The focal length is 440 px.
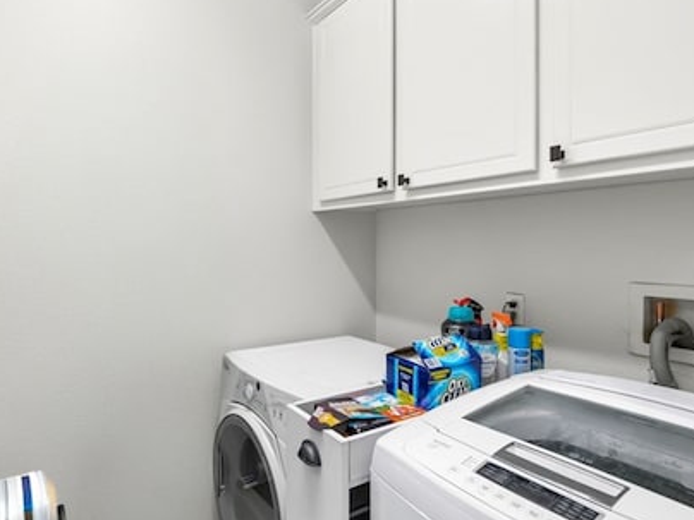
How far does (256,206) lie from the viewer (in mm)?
1868

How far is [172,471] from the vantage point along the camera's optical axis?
1711 mm

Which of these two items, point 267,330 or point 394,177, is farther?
point 267,330

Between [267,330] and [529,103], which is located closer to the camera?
[529,103]

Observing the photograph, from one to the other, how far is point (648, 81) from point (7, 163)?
1786 millimetres

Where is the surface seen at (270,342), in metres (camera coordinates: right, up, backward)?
(-0.34, -0.35, -1.93)

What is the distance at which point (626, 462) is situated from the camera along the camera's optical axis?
94cm

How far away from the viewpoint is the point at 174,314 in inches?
66.2

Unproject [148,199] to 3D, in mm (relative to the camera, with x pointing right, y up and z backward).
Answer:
(-754, 231, -1600)

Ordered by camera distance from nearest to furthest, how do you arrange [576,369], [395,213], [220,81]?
[576,369], [220,81], [395,213]

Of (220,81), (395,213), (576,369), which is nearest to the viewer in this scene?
(576,369)

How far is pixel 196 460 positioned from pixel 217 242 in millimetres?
869

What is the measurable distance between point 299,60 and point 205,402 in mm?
1544

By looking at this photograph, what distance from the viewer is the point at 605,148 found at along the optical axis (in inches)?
41.0

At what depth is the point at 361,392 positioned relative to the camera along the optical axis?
130 centimetres

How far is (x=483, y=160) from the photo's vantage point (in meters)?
1.30

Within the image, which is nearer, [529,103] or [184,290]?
[529,103]

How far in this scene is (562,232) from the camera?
4.88 feet

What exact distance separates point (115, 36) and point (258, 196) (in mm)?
795

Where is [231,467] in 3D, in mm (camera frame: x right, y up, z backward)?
(-426, -746, -1615)

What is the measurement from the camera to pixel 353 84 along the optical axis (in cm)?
175

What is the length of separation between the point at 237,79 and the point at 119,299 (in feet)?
3.30

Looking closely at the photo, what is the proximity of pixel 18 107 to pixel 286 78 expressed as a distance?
1.04m
